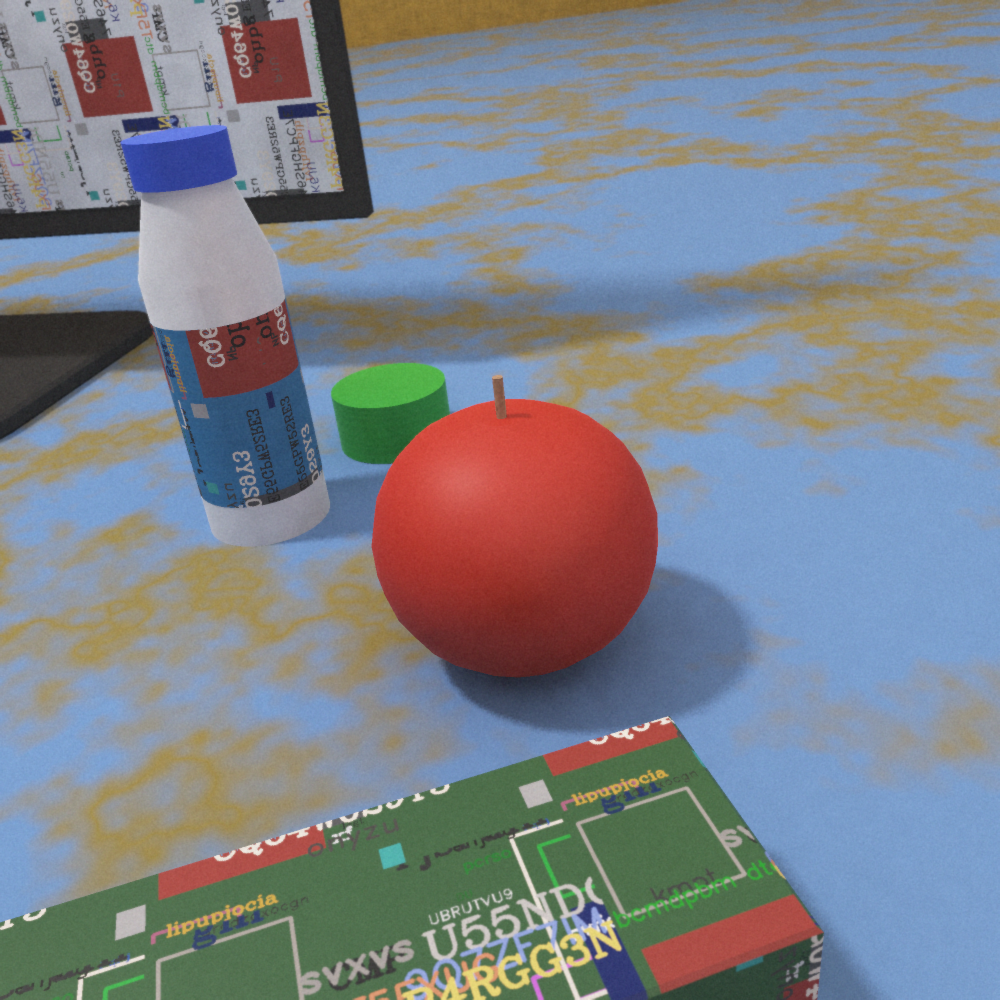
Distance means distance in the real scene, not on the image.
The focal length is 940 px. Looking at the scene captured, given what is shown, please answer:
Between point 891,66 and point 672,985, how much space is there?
1349 mm

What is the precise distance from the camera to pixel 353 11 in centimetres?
282.9

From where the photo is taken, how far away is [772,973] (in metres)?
0.136

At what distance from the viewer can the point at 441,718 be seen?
9.20 inches

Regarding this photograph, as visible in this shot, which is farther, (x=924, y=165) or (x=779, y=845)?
(x=924, y=165)

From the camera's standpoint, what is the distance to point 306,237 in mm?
709

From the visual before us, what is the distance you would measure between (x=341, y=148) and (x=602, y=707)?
268 millimetres

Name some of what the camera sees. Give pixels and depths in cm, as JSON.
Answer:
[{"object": "bottle", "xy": [225, 339], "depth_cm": 28.2}]

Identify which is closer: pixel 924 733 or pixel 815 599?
pixel 924 733

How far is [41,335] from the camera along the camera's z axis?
1.710ft

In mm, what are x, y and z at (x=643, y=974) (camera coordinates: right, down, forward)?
(20, 66, 131)

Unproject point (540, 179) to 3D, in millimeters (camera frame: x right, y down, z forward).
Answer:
(35, -275, 810)

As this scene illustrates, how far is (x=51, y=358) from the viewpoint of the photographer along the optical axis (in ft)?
1.587

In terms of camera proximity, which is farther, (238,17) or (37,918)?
(238,17)

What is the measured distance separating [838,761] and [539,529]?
3.30 inches

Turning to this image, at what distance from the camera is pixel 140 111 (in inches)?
15.67

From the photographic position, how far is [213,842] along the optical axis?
0.207 m

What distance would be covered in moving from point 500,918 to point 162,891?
55mm
